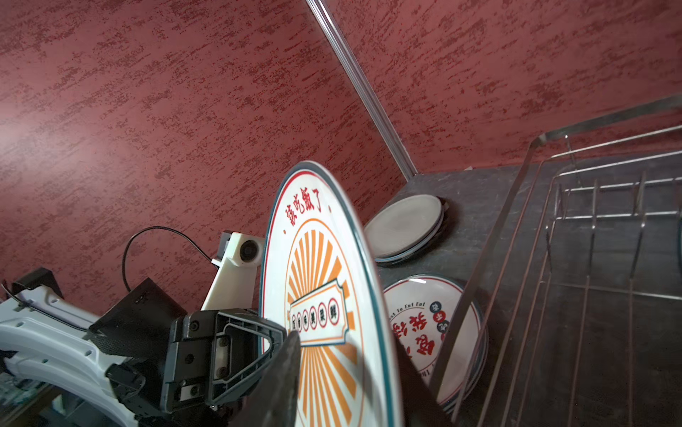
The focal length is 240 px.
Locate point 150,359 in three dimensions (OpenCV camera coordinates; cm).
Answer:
(-20.6, 15.7, 26.4)

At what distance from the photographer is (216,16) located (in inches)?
24.89

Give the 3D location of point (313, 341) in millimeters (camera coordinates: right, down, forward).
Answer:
(-13, 67, 129)

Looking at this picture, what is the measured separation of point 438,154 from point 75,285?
0.994 meters

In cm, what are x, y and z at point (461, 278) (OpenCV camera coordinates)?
(19.9, 10.6, 38.2)

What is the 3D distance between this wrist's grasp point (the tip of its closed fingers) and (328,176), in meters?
0.063

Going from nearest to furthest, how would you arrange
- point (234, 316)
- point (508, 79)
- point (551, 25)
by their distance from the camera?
point (234, 316), point (551, 25), point (508, 79)

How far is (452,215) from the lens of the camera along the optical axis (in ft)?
1.738

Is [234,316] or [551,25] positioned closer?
[234,316]

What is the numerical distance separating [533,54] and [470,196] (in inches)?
10.33

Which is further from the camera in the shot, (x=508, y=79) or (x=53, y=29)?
(x=53, y=29)

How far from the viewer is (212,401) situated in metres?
0.183

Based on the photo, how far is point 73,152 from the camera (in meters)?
0.539

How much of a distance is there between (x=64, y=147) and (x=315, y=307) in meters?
0.741

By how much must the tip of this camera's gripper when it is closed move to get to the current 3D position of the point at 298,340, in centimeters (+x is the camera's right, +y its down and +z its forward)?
(-1.4, -0.1, 0.0)

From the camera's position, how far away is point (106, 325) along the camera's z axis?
0.231 m

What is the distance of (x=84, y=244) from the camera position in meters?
0.556

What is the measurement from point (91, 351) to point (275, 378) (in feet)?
1.219

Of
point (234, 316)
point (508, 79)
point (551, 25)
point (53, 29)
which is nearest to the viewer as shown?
point (234, 316)

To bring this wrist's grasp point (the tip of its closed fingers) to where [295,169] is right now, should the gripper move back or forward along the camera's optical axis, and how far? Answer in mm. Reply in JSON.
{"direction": "forward", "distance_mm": 51}

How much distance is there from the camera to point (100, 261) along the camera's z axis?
569 mm

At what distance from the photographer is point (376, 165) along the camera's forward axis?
843mm

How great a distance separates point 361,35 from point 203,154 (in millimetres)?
536

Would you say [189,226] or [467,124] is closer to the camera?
[467,124]

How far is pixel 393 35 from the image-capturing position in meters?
0.598

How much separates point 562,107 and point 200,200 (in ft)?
2.667

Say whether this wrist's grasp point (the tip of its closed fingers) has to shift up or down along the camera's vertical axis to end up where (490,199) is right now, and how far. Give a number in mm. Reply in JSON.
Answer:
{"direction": "up", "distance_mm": 66}
